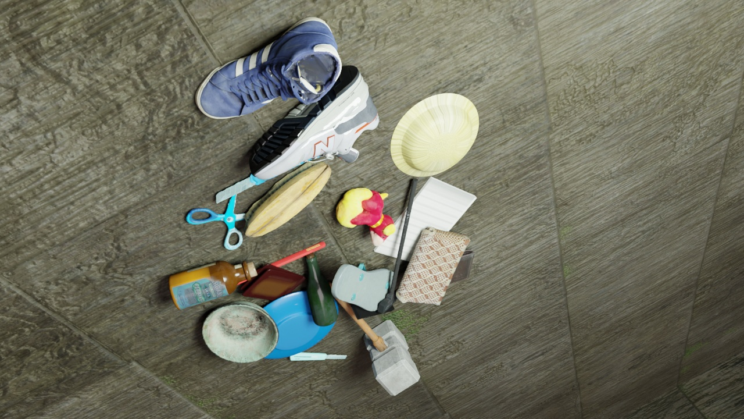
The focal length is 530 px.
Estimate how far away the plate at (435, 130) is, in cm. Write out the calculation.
Edge pixels: (392, 134), (477, 134)
Real size across the line of sight ≈ 16.1 cm
Size in pixels = 477 − 392 = 85 px
Distance from the camera = focal length × real size / size in pixels = 530 × 16.1 / 85 = 100.4 cm
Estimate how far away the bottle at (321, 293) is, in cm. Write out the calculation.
Edge pixels: (310, 253), (329, 325)
Real size across the line of sight ≈ 15.7 cm
Size in pixels = √((329 − 310)² + (325 − 253)²) = 74 px
Distance from the camera = focal length × real size / size in pixels = 530 × 15.7 / 74 = 112.4 cm
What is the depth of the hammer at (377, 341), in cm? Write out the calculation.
Edge pixels: (346, 302), (393, 395)
Real size across the line of sight ≈ 24.3 cm
Size in pixels = √((393 − 346)² + (395 − 302)²) = 104 px
Distance from the camera = focal length × real size / size in pixels = 530 × 24.3 / 104 = 123.8 cm
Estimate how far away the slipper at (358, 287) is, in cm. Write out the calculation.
Edge pixels: (334, 275), (386, 293)
Real size across the line of sight ≈ 11.9 cm
Size in pixels = √((386 − 334)² + (293 − 275)²) = 55 px
Distance from the camera = focal length × real size / size in pixels = 530 × 11.9 / 55 = 114.7 cm
